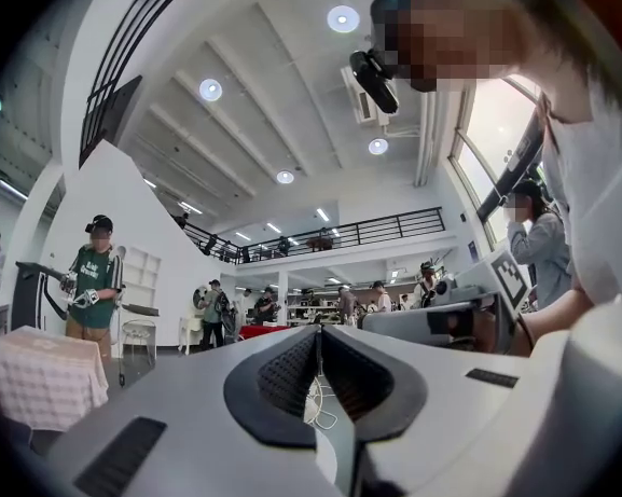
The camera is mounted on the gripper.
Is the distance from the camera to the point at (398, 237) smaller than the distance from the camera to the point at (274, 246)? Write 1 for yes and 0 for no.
1
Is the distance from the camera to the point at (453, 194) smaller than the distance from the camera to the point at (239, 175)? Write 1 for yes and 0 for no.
1
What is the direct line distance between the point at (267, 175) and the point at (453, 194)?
The distance is about 6.62 m.
